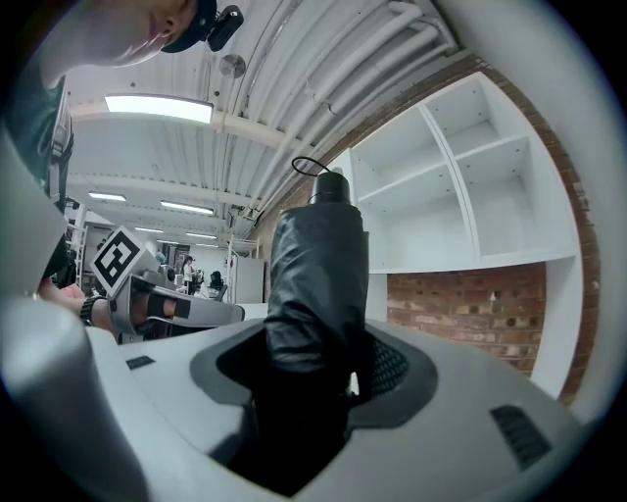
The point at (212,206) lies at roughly 3.2 metres from the camera.
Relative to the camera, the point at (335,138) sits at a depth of 1.3 metres.
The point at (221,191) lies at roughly 2.8 metres from the camera.
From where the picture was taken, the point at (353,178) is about 0.7 metres away.
